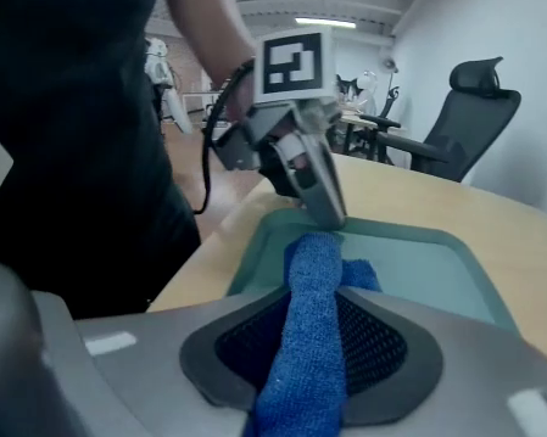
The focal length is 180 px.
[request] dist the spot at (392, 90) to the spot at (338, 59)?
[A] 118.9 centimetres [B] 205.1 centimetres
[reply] [B] 205.1 centimetres
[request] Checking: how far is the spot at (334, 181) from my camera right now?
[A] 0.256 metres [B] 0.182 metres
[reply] [B] 0.182 metres
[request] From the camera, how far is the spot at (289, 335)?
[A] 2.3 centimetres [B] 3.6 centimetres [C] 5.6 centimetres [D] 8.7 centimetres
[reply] [D] 8.7 centimetres
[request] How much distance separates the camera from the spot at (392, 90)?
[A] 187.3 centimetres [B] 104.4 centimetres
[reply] [A] 187.3 centimetres
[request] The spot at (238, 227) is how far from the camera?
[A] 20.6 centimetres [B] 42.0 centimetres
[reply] [A] 20.6 centimetres
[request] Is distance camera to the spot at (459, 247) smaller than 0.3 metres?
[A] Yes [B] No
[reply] [A] Yes
